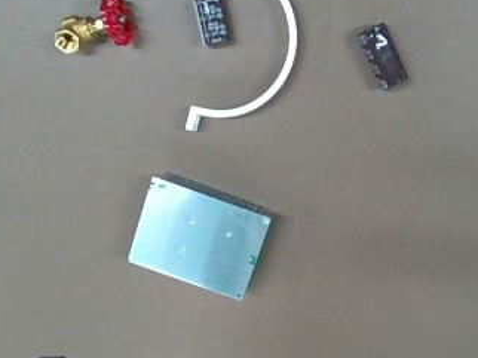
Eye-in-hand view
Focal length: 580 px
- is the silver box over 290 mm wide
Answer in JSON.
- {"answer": false}
